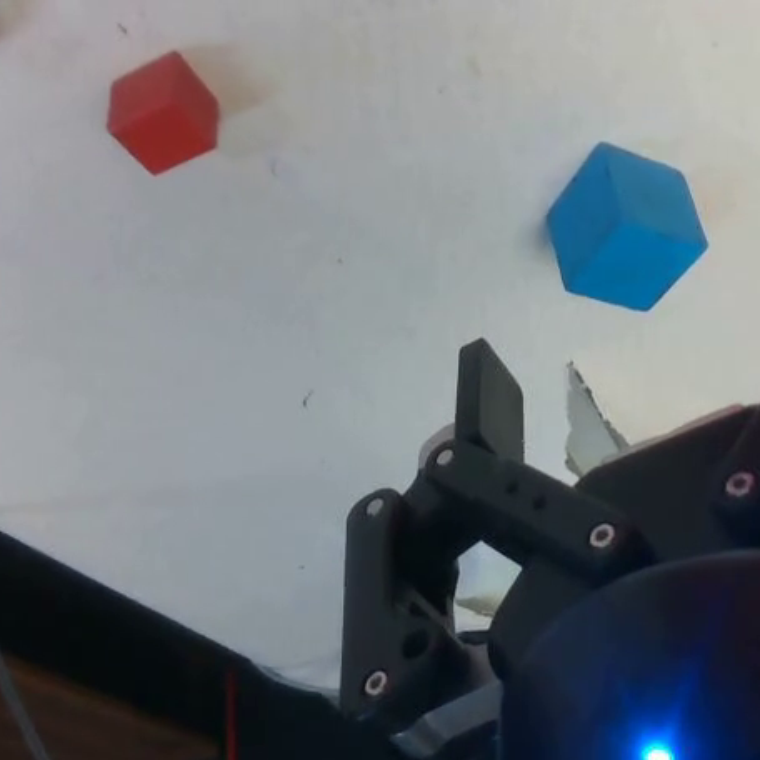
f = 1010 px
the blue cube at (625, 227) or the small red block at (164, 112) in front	the small red block
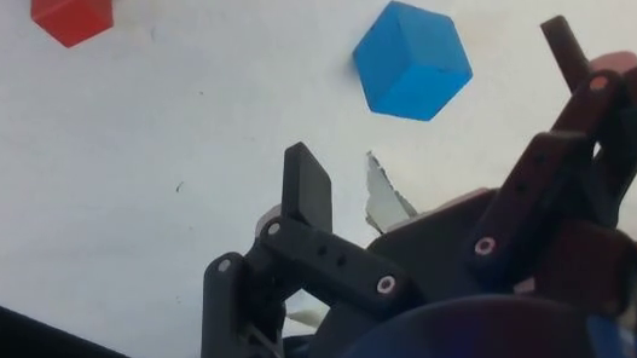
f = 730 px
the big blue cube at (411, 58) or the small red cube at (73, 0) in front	the small red cube
